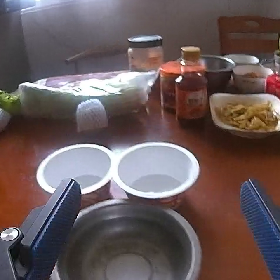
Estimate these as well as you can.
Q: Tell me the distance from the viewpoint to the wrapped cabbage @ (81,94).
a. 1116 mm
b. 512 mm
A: b.
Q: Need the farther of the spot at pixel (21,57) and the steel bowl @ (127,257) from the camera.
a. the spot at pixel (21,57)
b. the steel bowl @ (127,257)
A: a.
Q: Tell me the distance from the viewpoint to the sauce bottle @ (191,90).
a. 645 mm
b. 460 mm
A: b.
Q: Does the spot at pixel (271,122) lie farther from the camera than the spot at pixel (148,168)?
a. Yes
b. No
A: a.
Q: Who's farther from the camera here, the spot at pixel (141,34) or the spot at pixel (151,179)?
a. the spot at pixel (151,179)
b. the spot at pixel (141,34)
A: b.
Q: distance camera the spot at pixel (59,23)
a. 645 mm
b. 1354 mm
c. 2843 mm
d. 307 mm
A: b.
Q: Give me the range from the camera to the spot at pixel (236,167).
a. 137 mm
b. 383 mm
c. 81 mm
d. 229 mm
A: b.
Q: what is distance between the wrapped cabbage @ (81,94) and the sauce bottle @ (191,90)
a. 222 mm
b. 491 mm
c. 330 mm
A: a.
